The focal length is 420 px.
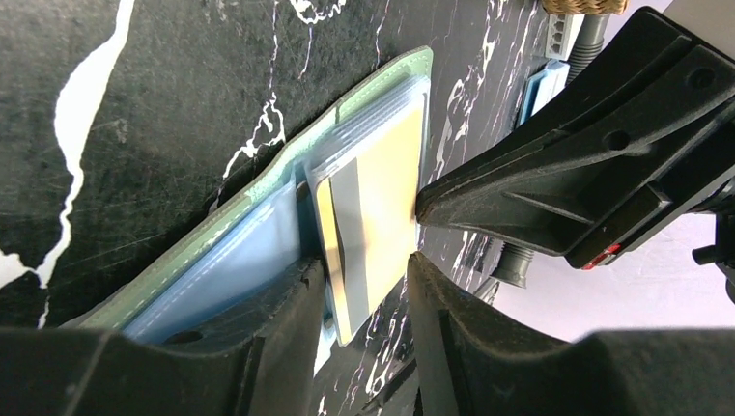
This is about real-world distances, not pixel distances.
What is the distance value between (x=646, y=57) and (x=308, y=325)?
0.535 feet

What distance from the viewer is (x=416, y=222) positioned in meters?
0.188

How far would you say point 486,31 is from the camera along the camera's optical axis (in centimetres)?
24.2

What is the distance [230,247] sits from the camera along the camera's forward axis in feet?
0.338

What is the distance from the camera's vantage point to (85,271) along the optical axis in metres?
0.078

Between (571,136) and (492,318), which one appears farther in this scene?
(571,136)

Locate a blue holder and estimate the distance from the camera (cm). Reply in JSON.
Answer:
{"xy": [546, 82], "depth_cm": 43.4}

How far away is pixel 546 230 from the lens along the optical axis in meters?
0.202

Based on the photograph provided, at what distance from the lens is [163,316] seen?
90mm

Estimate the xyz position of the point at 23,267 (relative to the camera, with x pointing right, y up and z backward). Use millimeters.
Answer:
(-57, -10, -69)

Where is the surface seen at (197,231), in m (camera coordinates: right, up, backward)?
(-0.039, -0.005, -0.097)

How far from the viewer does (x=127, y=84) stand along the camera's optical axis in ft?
0.242

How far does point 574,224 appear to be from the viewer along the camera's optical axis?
0.196 m

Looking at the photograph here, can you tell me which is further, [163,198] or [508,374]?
[163,198]

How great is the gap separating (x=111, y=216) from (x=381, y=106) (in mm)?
88

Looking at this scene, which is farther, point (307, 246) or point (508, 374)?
point (307, 246)

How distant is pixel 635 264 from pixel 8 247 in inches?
31.36

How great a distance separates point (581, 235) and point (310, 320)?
139 mm
